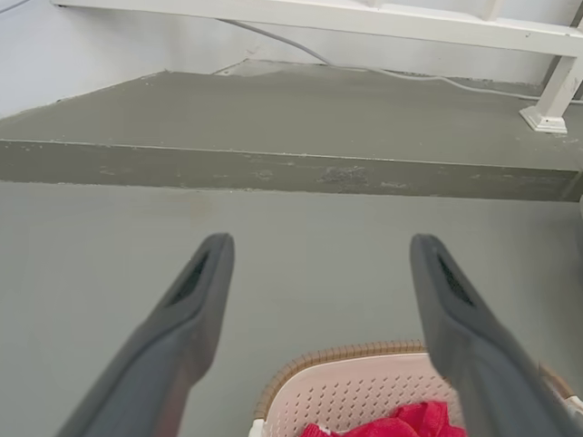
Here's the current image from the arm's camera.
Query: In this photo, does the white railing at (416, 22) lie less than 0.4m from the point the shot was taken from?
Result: no
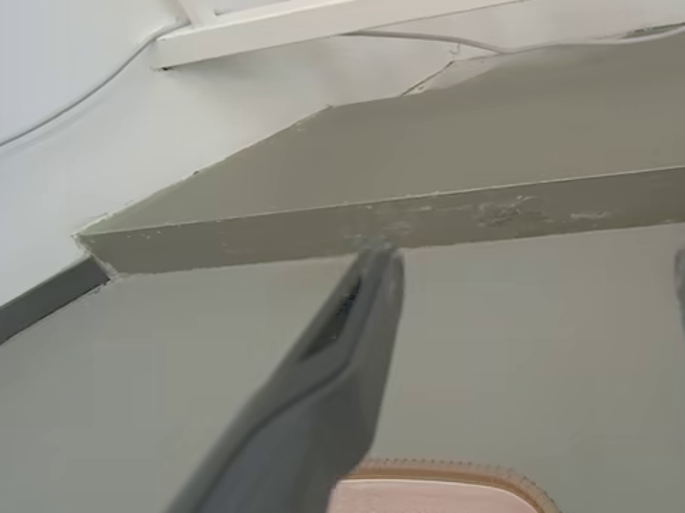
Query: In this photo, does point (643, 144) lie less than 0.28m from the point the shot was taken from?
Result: no
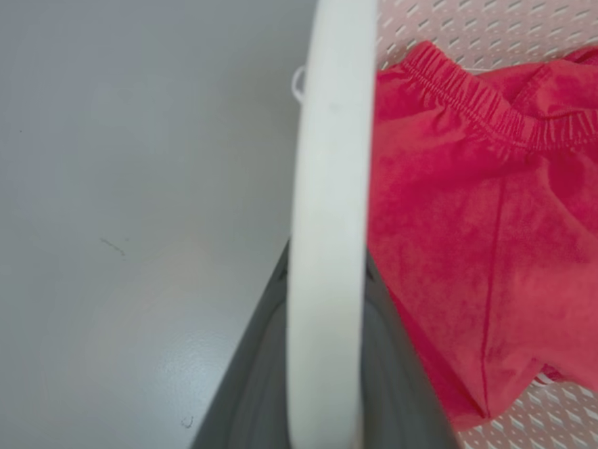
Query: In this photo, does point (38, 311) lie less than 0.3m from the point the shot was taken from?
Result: yes
